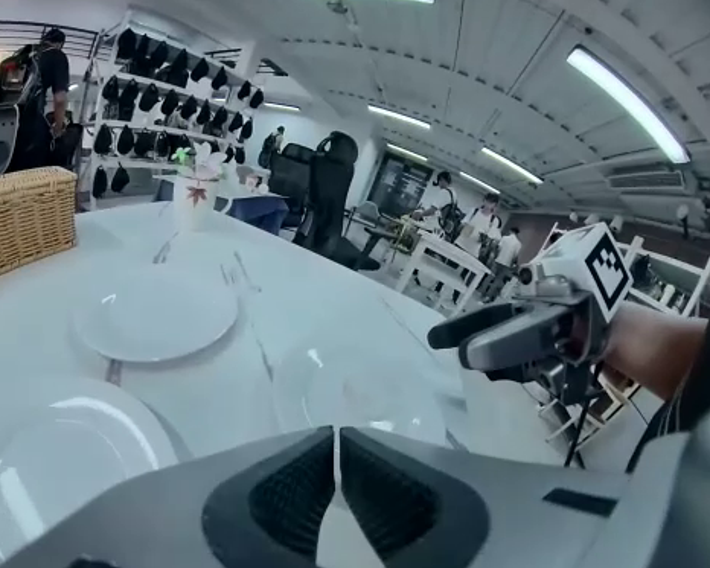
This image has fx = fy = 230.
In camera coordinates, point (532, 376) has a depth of 195 mm.
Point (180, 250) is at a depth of 285 mm.
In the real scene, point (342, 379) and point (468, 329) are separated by 148 mm, point to point.
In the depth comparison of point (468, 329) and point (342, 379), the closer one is point (342, 379).
